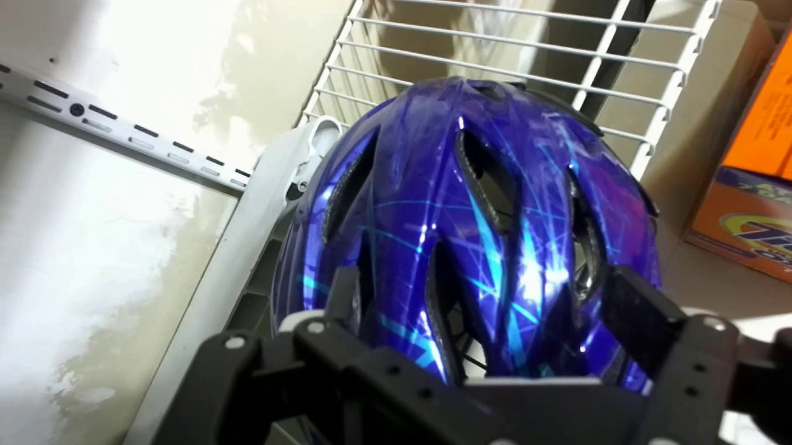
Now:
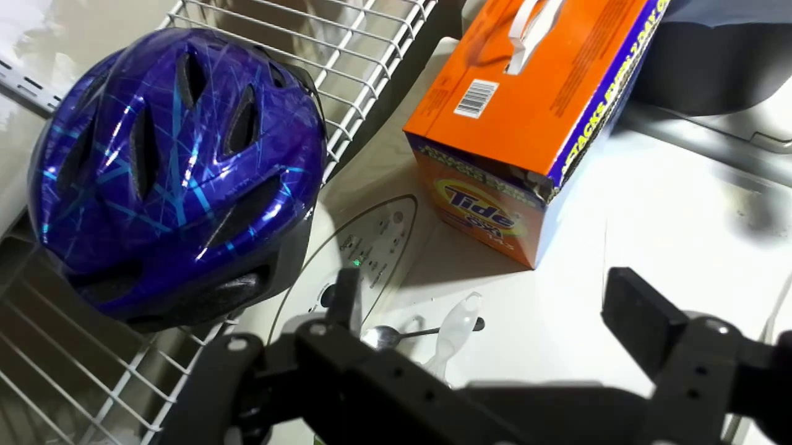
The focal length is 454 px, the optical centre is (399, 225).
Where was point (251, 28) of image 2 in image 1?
[413, 33]
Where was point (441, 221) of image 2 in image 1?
[683, 243]
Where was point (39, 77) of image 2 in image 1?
[217, 149]
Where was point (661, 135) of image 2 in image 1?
out of view
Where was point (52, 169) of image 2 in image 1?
hidden
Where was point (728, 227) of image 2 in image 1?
out of view
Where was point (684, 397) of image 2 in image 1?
on the gripper
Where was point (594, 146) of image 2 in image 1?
out of view
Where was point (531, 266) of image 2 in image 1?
out of view
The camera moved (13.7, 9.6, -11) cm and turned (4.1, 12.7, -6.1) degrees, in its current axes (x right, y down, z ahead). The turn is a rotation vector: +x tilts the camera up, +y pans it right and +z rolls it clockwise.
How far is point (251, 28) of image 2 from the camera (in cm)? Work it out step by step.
Same point in image 1: (413, 33)
Lens distortion: small
Corrected for the turn = (413, 33) rotated by (-4.1, -12.7, 6.1) degrees = (331, 65)
Disparity in x = 331 - 251 = 80 px
Pixels from centre = 331 - 399 = -68 px
Depth = (focal length * move right - pixels from centre * move ahead) / disparity = (454 * 13.7 - (-68) * (-11)) / 80 = (6219.8 - 748) / 80 = 5471.8 / 80 = 68.4 cm
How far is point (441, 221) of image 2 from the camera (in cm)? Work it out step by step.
Same point in image 1: (683, 243)
Lens distortion: small
Corrected for the turn = (683, 243) rotated by (-4.1, -12.7, 6.1) degrees = (555, 295)
Disparity in x = 555 - 441 = 114 px
Pixels from centre = 555 - 399 = 156 px
Depth = (focal length * move right - pixels from centre * move ahead) / disparity = (454 * 13.7 - 156 * (-11)) / 114 = (6219.8 - (-1716)) / 114 = 7935.8 / 114 = 69.6 cm
